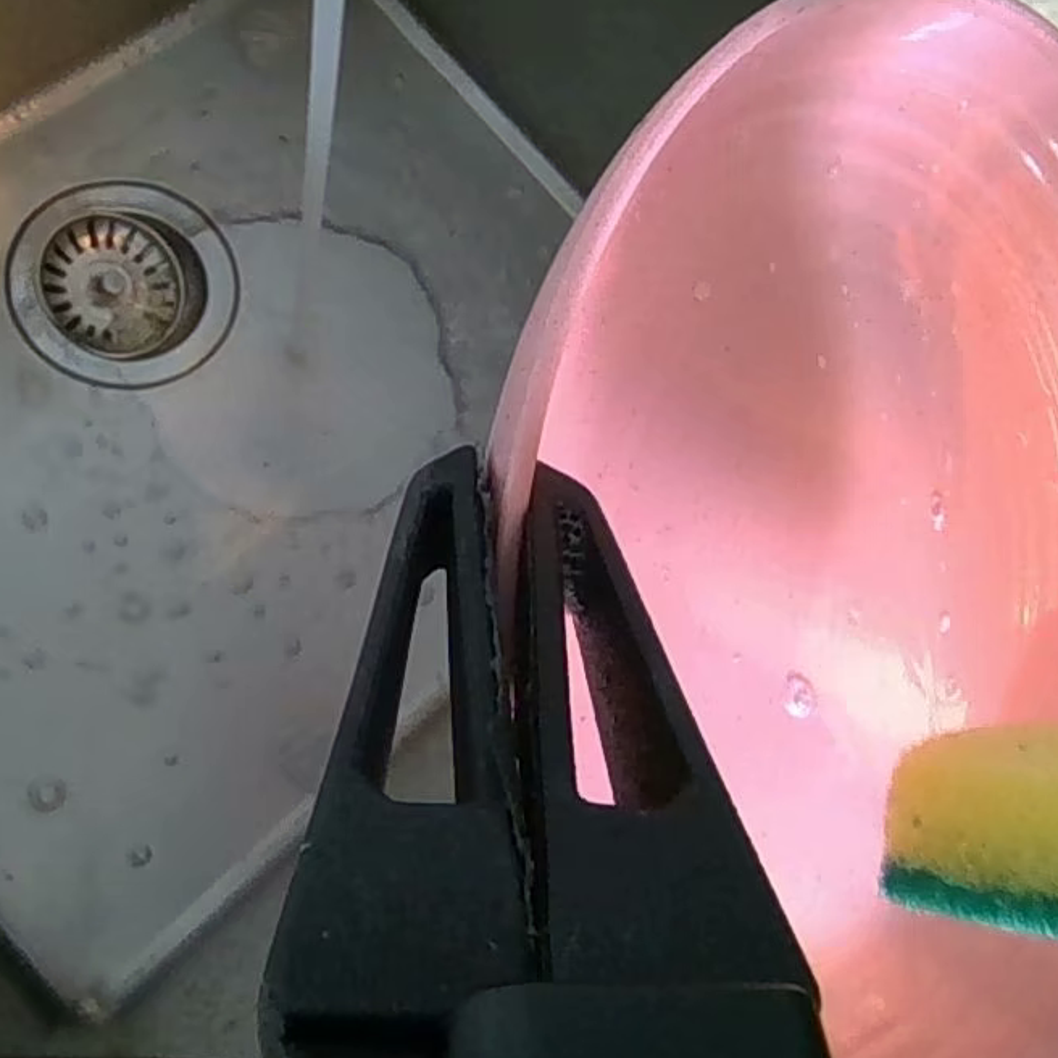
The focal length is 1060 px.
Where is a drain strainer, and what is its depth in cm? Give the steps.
Location: (120, 276)
Edge pixels: (5, 285), (236, 285)
Span in the image = 236 - 5 = 231 px
Real span ≈ 11.7 cm
Distance = focal length × real span / span in the image = 1060 × 11.7 / 231 = 53.7 cm
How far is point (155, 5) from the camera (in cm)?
57.9
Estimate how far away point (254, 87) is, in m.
0.596
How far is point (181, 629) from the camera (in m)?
0.508
